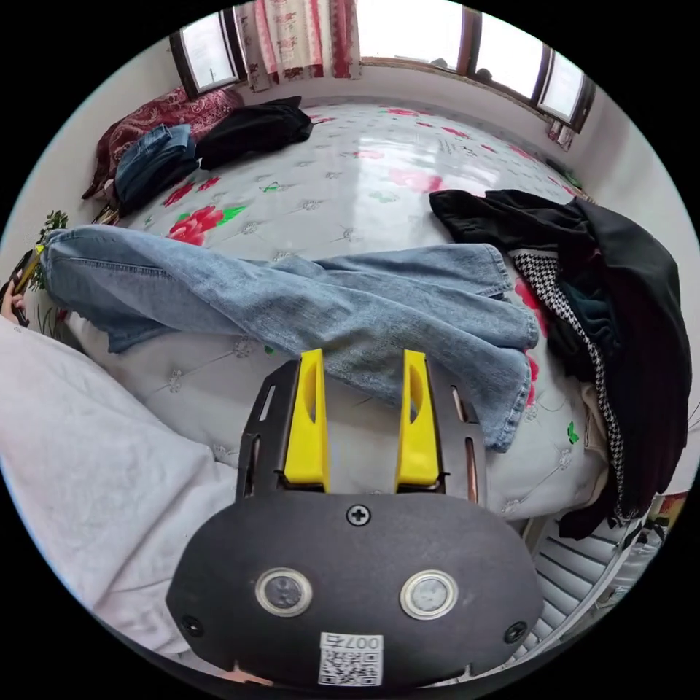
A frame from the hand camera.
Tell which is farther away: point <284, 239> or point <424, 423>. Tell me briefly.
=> Of the two, point <284, 239> and point <424, 423>, the farther is point <284, 239>.
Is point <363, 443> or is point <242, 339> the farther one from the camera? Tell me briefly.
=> Comparing how far point <363, 443> and point <242, 339> are from the camera, the farther is point <242, 339>.
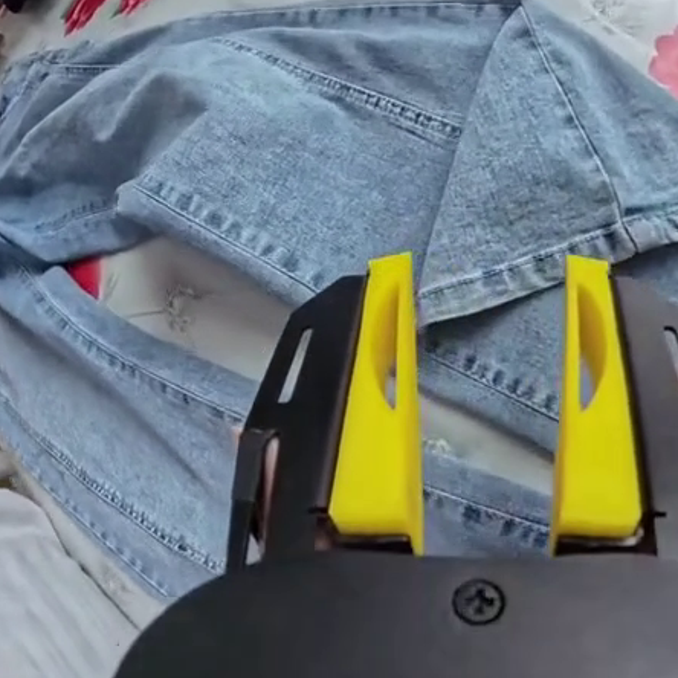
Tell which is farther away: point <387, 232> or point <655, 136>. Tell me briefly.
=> Of the two, point <387, 232> and point <655, 136>, the farther is point <387, 232>.
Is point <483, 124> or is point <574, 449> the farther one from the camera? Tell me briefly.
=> Comparing how far point <483, 124> and point <574, 449> are from the camera, the farther is point <483, 124>.
